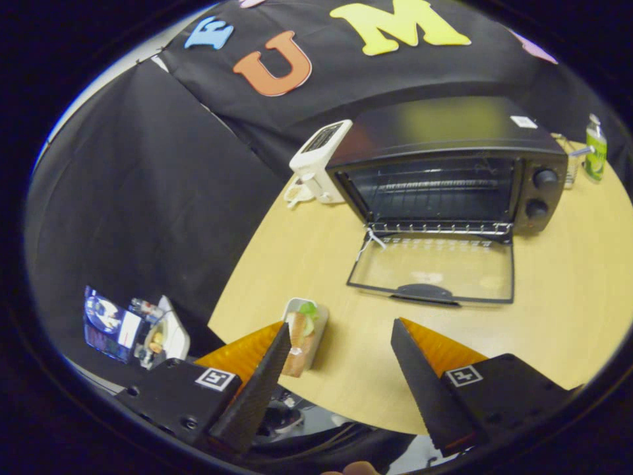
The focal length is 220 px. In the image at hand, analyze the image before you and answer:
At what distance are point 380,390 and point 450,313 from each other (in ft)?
0.56

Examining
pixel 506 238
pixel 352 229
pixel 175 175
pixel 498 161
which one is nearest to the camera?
pixel 498 161

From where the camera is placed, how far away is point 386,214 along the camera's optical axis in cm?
37.3

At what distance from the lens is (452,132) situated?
0.665 ft

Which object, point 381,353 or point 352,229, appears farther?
point 352,229

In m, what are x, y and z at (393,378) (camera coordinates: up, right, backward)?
(-0.237, 0.106, -0.237)

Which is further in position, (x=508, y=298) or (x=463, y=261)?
(x=463, y=261)

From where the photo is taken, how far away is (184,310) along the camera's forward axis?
0.90 m

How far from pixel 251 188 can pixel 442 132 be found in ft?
3.01

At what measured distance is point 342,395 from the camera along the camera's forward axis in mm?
254

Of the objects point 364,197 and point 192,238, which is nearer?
point 364,197

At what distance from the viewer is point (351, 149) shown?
0.30 m

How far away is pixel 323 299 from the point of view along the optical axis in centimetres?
40.1

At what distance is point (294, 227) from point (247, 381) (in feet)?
1.74

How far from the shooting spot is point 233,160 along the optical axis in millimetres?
902

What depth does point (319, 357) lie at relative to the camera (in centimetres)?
32.5

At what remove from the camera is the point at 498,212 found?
0.24 m

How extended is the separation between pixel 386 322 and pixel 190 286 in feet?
3.20

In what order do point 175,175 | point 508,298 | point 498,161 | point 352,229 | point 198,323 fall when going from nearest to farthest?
point 498,161 → point 508,298 → point 352,229 → point 175,175 → point 198,323

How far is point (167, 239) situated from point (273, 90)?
2.719 ft

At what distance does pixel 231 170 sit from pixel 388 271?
0.88 meters

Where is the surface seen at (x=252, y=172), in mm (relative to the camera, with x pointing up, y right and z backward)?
(357, -315, -969)

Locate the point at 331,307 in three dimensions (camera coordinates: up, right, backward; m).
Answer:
(-0.147, 0.026, -0.379)
